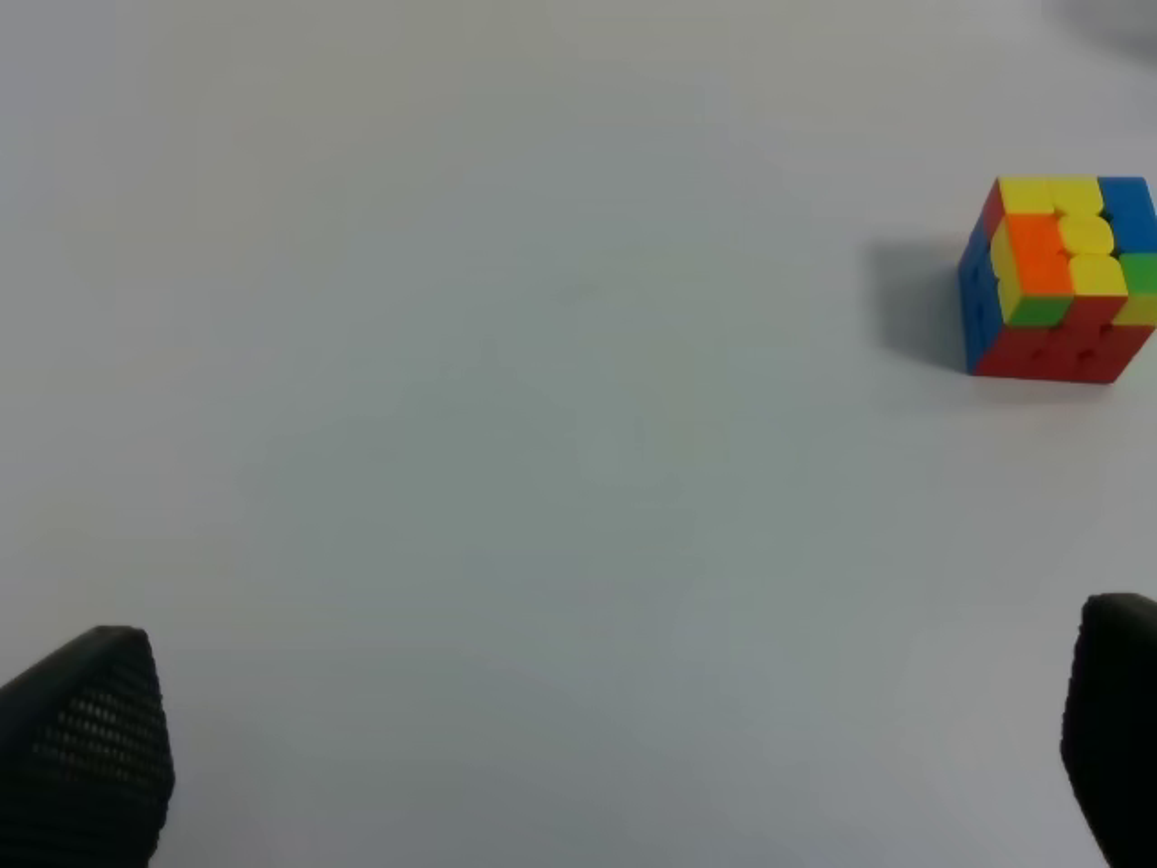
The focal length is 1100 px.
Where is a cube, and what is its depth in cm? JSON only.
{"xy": [1058, 263], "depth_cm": 38.8}
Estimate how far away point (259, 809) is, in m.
0.35
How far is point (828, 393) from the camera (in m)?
0.43
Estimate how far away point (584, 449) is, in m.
0.42
